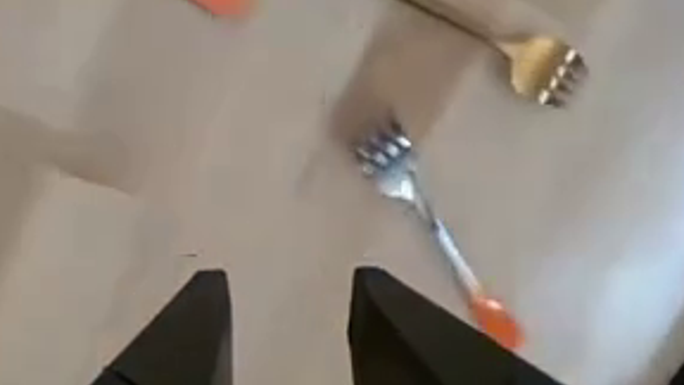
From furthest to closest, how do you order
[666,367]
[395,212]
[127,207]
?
1. [666,367]
2. [395,212]
3. [127,207]

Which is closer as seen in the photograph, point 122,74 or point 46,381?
point 122,74

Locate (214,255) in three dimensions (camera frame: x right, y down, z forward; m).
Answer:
(-0.050, 0.024, 0.296)

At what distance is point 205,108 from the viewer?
27.0 cm

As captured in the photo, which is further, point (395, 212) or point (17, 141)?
point (395, 212)

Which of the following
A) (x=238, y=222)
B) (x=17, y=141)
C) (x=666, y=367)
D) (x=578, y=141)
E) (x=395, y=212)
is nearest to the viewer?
(x=17, y=141)

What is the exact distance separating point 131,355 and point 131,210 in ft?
0.668

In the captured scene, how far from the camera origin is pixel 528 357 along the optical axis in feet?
1.335

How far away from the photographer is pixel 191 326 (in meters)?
0.083

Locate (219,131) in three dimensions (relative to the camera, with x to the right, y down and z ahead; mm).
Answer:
(-45, -22, 276)

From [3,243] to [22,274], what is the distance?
1.5cm

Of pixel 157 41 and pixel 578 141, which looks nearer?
pixel 157 41

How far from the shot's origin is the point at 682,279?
437mm

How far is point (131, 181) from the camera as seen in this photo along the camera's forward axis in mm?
267

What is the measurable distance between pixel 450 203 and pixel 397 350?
0.854 feet

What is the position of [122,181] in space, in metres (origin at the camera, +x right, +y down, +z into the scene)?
(-0.078, -0.004, 0.265)

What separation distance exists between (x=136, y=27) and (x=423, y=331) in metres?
0.191

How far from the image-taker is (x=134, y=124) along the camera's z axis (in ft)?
0.850

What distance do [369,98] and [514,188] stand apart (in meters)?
0.091

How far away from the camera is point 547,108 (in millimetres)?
345

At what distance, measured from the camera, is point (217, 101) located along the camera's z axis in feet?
0.887

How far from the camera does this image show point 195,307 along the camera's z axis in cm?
8.8

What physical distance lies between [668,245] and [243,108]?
0.250 meters
